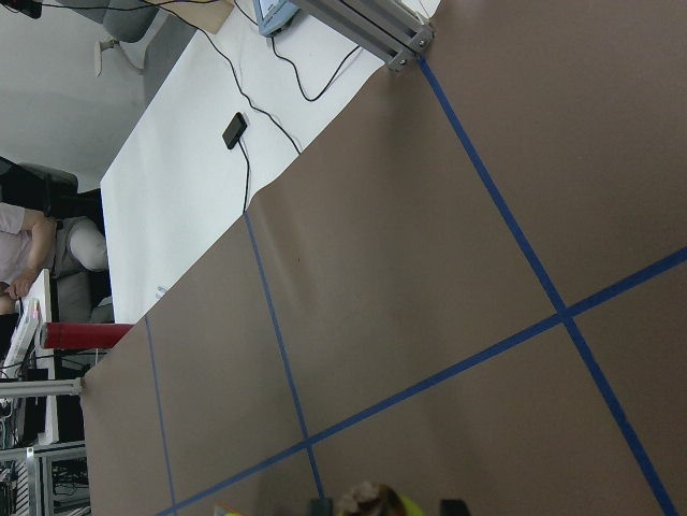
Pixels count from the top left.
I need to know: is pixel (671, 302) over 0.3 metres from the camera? yes
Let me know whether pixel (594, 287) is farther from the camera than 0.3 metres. yes
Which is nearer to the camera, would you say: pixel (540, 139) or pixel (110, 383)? pixel (540, 139)
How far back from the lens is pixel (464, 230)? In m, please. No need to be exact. about 0.56 metres
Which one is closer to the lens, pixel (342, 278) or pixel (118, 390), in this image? pixel (342, 278)
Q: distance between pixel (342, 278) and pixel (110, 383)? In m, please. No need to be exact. about 0.79 metres
